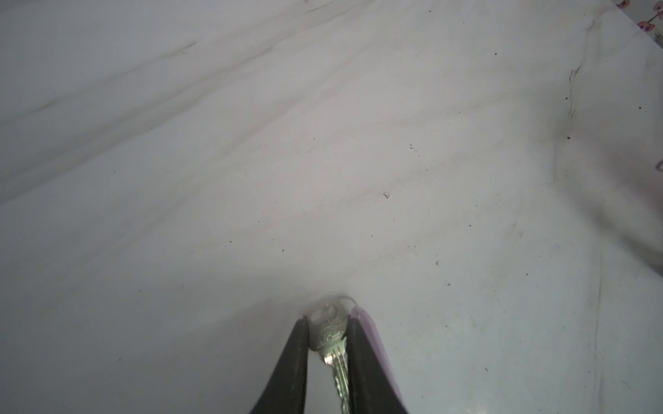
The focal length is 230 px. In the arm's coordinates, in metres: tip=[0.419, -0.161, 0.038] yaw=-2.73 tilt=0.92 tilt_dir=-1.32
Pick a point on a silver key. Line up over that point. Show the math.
Silver key: pixel (328, 318)
Where the gripper would land: (314, 331)
Gap right in the picture ~ 0.008 m
Gap up in the picture ~ 0.005 m
Picture right, in the arm's axes = (cos(yaw), sin(yaw)) = (cos(-2.73), sin(-2.73)) = (-0.916, -0.400)
Picture up, in the arm's axes = (-sin(yaw), cos(yaw)) = (0.400, -0.916)
Move = gap right * picture right + gap up * picture up = 0.008 * (-0.916, -0.400) + 0.005 * (0.400, -0.916) = (-0.005, -0.008) m
New position = tip + move = (0.419, -0.161) + (-0.005, -0.008) = (0.414, -0.169) m
Distance to move = sqrt((-0.005)**2 + (-0.008)**2) = 0.009 m
Already lined up (within 0.02 m)? 0.009 < 0.02, so yes
